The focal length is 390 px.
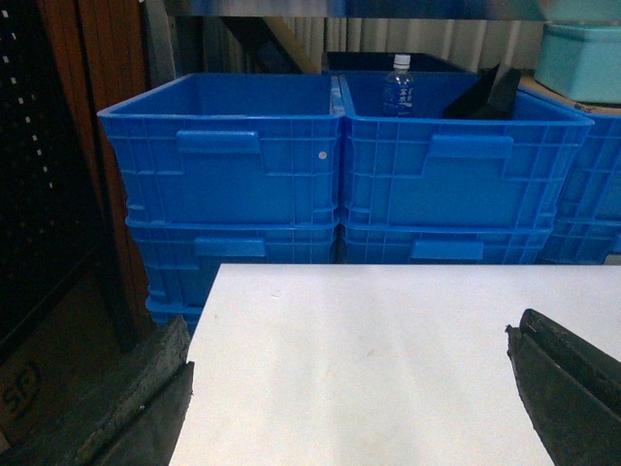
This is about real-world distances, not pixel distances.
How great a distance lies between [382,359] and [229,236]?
0.282 m

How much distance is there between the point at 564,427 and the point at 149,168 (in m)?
0.535

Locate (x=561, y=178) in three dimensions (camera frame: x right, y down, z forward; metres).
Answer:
(0.332, -0.088, 0.534)

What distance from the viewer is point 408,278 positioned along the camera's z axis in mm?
551

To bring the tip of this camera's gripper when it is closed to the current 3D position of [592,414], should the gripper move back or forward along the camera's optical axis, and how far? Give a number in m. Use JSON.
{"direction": "back", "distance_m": 0.024}

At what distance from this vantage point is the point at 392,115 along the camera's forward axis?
805 millimetres

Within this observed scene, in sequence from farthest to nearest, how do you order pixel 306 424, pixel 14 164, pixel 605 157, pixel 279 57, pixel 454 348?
pixel 279 57, pixel 14 164, pixel 605 157, pixel 454 348, pixel 306 424

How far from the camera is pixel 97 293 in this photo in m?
1.001

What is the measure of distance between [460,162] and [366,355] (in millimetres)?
283

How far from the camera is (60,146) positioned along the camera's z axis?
0.824 metres

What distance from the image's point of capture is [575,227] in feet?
1.985

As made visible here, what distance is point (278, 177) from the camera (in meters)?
0.528

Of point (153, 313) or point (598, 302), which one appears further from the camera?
point (153, 313)

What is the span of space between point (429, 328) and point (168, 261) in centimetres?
39.1

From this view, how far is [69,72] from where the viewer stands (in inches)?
32.24

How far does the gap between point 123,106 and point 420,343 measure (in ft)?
1.620

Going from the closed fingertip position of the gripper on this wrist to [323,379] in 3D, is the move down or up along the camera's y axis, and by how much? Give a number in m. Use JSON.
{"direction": "down", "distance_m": 0.118}

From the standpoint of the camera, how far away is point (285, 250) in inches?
23.11

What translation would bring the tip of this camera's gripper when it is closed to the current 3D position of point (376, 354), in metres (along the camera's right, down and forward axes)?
(0.055, 0.101, 0.330)

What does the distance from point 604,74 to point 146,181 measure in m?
0.682

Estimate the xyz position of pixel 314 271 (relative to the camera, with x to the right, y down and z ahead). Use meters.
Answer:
(-0.006, 0.042, 0.563)

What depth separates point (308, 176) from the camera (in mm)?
529

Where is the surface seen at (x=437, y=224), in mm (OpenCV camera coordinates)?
(171, -26, 571)

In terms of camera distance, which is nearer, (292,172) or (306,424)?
(306,424)

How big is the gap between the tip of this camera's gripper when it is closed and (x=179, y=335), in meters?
0.042

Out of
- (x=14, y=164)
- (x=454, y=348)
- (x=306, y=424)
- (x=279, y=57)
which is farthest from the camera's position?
(x=279, y=57)

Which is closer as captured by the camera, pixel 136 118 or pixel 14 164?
pixel 136 118
